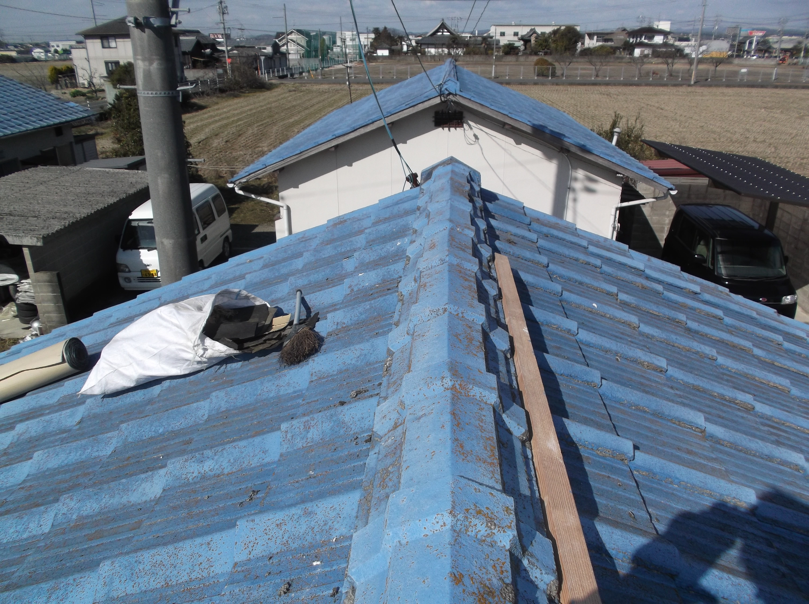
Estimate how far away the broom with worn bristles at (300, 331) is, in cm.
282.8
